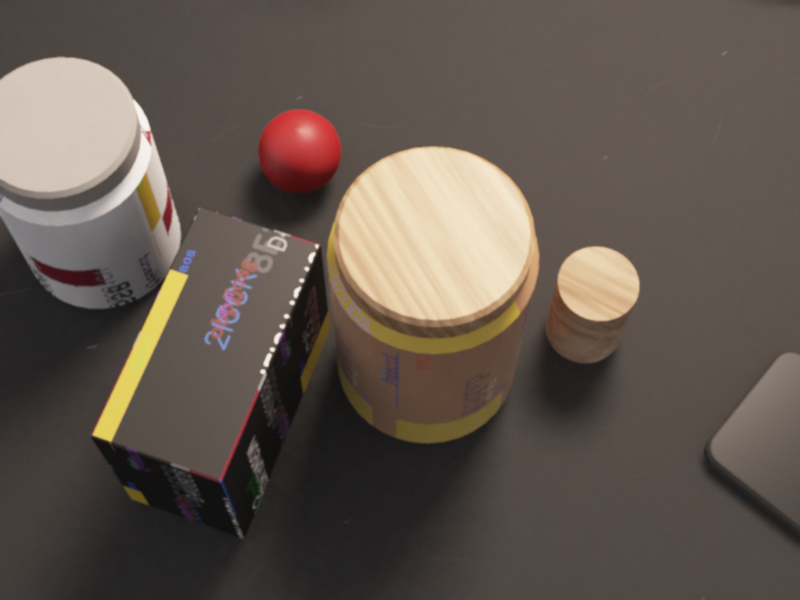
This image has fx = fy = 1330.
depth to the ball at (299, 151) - 61.9 cm
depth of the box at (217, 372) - 51.8 cm
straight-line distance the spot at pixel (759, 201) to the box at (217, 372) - 29.2 cm
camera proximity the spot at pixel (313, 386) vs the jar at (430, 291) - The jar at (430, 291)
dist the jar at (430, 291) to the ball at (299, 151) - 16.1 cm
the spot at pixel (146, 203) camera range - 56.8 cm
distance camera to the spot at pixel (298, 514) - 58.7 cm
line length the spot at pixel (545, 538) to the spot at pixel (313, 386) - 12.5 cm
